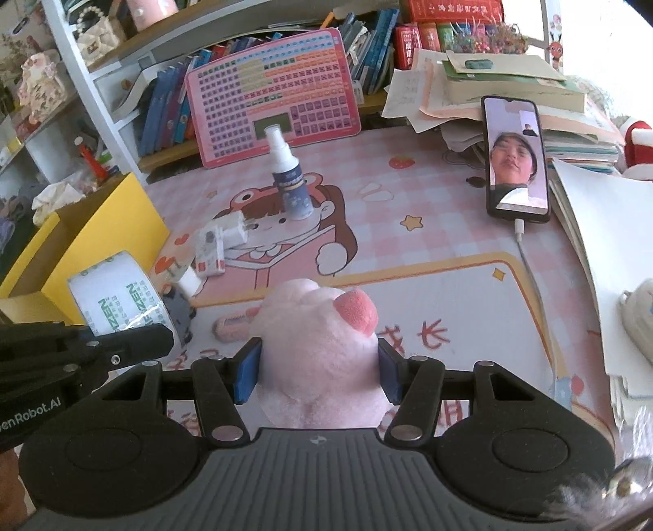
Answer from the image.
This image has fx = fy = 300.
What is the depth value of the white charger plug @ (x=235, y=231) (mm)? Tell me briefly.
The depth is 344 millimeters.

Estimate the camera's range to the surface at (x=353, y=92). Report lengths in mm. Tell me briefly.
Its depth is about 469 millimeters.

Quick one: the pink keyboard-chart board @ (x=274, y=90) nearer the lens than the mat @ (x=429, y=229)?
Nope.

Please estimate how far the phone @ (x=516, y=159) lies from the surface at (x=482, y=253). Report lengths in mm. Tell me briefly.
It comes to 122 millimeters.

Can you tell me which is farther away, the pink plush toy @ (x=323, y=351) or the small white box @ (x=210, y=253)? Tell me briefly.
The small white box is further.

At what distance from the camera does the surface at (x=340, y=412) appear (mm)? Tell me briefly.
I'd say 110 millimeters.

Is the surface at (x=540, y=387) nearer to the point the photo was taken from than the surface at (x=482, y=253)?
Yep.

